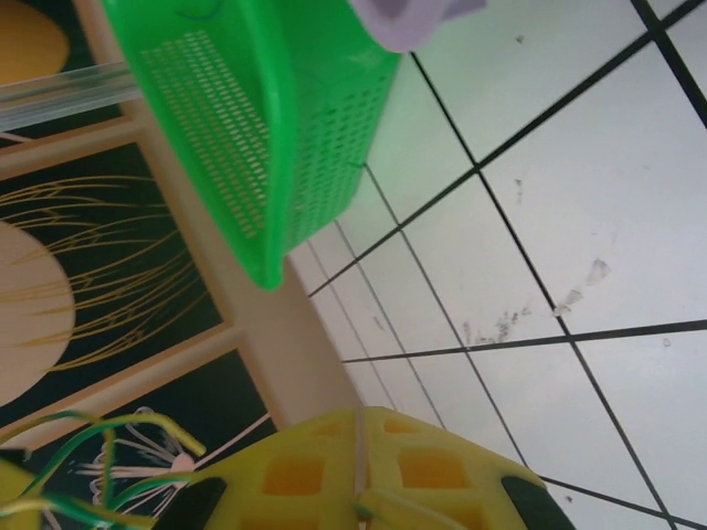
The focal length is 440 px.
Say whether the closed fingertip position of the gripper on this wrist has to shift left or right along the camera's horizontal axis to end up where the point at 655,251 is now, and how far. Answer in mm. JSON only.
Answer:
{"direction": "right", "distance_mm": 114}

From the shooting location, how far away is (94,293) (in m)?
0.600

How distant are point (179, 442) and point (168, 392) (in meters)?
0.069

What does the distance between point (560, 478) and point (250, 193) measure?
325 millimetres

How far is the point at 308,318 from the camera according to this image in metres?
0.650

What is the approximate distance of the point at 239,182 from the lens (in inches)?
15.59

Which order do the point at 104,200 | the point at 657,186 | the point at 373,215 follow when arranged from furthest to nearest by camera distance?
the point at 104,200 > the point at 373,215 > the point at 657,186

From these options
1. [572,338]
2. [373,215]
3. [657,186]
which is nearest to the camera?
[657,186]

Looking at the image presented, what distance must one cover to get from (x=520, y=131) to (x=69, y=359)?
61.7cm

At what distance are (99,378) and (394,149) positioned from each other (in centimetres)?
52.1

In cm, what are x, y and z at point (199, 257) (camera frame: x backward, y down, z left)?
(-65.2, -1.8, 23.0)

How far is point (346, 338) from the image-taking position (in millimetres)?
540

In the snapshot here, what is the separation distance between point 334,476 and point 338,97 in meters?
0.188

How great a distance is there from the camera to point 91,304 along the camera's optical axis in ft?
1.953

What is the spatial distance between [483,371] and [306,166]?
0.611ft

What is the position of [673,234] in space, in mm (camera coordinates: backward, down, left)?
(-158, -13, -117)

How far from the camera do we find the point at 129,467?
568 millimetres

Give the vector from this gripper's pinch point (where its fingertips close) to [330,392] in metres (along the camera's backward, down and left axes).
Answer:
(-0.570, 0.152, 0.036)

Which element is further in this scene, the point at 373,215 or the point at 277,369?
the point at 277,369

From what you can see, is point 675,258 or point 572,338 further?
point 572,338

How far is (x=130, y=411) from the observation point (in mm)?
582

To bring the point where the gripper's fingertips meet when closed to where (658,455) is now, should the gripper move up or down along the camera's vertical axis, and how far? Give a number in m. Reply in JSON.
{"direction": "down", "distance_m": 0.054}

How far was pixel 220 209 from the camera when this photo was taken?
1.269 ft

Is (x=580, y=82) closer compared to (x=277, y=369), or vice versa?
(x=580, y=82)

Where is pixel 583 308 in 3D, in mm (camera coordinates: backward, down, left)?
(-208, 19, -110)

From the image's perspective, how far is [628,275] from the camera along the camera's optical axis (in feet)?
0.591

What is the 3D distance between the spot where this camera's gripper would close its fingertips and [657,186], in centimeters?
14.0
